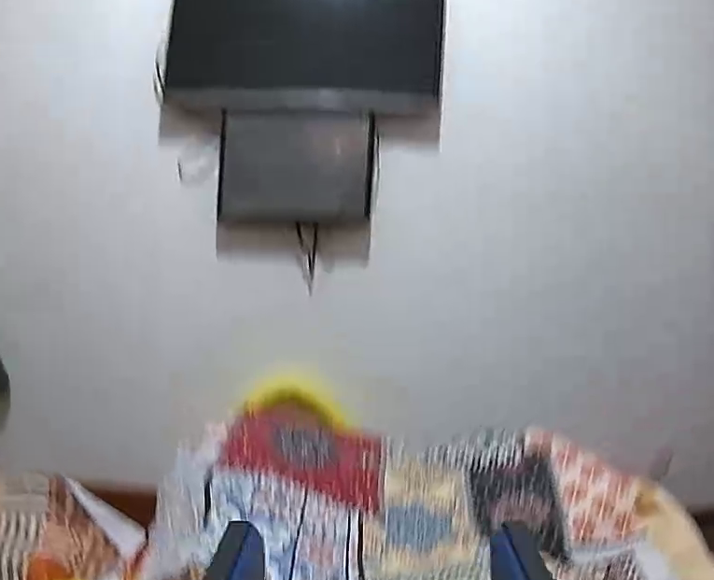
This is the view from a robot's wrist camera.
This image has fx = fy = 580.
Operator: hey which is further back, the spot at pixel [319, 336] or the spot at pixel [335, 570]
Robot: the spot at pixel [319, 336]
Operator: I'd like the distance from the camera to the spot at pixel [172, 335].
Robot: 1.55 m
Operator: i need the depth for the spot at pixel [308, 302]
Robot: 1.57 m
Operator: Is the spot at pixel [176, 207] out past 3.7 m from the camera?
Robot: no
Operator: distance from camera to the spot at pixel [487, 129]?
Robot: 1.54 m
Operator: What's the camera's distance to the spot at pixel [243, 87]?
Robot: 1.42 m
